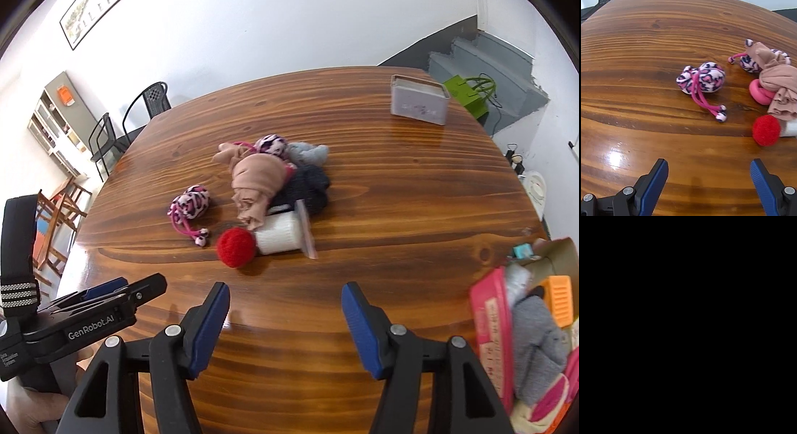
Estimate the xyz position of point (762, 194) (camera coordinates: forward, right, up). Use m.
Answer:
(0.076, 0.046, -0.056)

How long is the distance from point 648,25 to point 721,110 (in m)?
0.286

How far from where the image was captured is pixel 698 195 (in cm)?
15.2

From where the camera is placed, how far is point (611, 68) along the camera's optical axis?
9.72 inches

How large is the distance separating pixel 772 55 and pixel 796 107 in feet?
0.262

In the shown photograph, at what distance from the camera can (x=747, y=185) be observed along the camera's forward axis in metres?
0.159

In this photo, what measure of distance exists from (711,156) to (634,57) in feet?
0.732

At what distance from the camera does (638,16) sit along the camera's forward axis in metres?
0.352

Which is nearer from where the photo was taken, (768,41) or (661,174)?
(661,174)

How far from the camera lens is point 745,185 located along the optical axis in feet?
0.520

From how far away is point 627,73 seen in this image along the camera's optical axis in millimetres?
240

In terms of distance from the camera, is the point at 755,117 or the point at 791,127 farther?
the point at 755,117

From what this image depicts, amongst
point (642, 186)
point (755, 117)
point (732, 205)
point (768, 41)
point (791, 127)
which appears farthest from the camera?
point (768, 41)

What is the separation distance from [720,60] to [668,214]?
26.1 cm

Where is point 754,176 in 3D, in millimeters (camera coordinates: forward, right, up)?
(96, 49, -52)

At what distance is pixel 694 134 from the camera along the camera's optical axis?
0.192 meters

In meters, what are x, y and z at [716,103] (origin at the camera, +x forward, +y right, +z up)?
(0.218, 0.040, 0.007)

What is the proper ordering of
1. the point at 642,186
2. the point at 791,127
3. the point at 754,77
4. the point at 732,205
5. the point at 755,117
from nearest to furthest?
the point at 642,186
the point at 732,205
the point at 791,127
the point at 755,117
the point at 754,77

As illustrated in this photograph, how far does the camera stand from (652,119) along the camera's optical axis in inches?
7.86

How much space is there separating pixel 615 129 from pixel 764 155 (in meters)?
0.212

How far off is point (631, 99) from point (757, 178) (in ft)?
0.640

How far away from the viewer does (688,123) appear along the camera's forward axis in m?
0.200

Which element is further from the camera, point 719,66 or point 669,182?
point 719,66
